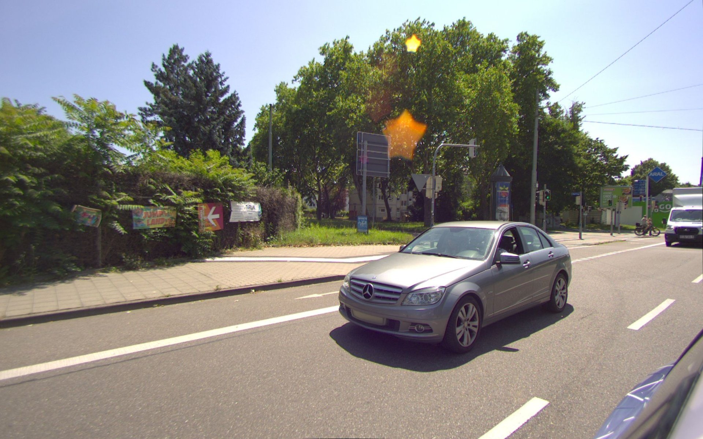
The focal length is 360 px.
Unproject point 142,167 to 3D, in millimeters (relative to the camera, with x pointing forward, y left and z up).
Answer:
(9904, 5554, 1258)

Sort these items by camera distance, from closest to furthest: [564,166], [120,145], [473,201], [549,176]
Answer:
1. [120,145]
2. [549,176]
3. [564,166]
4. [473,201]

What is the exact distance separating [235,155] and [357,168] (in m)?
15.7

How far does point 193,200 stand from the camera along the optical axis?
33.1ft

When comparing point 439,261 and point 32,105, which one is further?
point 32,105

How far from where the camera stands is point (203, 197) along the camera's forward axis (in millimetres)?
10953

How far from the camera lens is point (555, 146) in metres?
45.3

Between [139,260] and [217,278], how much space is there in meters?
2.28

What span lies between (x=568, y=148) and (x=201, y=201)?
47917 mm

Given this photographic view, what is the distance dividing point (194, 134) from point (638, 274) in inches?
1166

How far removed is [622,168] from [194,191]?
2136 inches

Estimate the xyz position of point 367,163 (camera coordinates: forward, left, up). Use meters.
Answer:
(20.76, -1.20, 2.86)

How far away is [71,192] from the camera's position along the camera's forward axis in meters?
8.18

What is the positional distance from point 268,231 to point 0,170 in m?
8.95

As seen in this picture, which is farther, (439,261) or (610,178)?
(610,178)

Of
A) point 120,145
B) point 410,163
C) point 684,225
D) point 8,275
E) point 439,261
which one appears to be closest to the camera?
point 439,261

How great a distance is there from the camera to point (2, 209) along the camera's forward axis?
21.8 ft

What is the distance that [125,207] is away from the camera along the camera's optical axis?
8607 mm

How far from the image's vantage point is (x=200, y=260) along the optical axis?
10.3 m

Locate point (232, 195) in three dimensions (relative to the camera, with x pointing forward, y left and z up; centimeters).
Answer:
(1214, 382, 64)

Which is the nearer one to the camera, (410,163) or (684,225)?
(684,225)

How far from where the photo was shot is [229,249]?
12247 millimetres

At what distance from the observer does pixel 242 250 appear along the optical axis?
12.6 m
